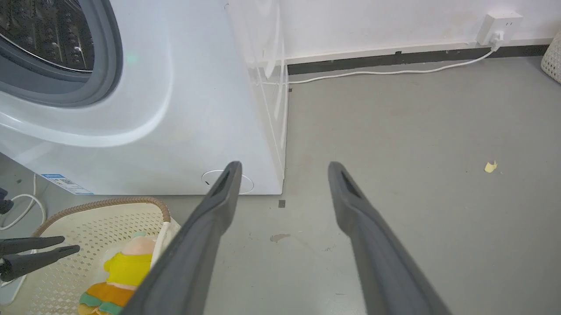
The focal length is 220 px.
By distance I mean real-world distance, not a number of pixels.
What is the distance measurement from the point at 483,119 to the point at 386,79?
0.304 m

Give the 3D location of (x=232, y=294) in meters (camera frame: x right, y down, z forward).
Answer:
(-0.090, 0.283, 0.423)

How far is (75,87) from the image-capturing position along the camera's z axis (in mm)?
343

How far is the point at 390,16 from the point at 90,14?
2.501 ft

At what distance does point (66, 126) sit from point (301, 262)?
52.7 cm

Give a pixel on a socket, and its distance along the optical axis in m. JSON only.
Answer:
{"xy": [500, 21], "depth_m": 0.612}

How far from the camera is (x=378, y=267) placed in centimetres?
6.1

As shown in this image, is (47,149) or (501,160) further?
(501,160)

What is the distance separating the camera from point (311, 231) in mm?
477

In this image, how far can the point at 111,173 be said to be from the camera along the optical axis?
477mm

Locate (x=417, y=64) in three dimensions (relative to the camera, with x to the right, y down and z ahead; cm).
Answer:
(50.2, -32.2, 75.5)

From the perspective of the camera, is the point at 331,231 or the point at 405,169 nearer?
the point at 331,231

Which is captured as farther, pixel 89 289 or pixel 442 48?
pixel 442 48

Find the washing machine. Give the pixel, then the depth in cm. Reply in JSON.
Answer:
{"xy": [197, 110], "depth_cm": 30.5}

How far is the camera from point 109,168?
46.0 cm

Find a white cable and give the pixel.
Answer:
(394, 72)

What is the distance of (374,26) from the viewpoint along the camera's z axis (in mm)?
687

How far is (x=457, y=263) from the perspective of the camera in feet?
1.304

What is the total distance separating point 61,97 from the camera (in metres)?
0.333

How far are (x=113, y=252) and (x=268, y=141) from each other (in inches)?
18.92
